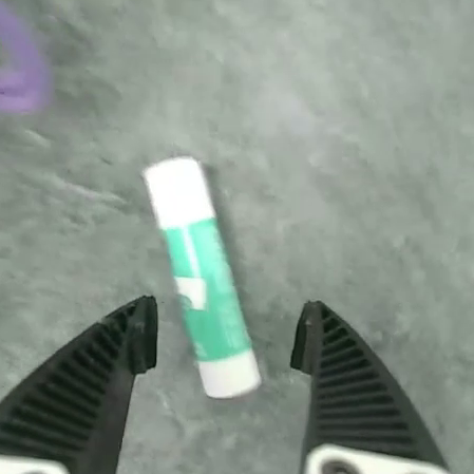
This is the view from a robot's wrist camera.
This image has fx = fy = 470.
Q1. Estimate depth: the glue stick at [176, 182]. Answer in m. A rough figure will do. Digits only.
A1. 0.17

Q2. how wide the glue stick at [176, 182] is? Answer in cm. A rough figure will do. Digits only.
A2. 2

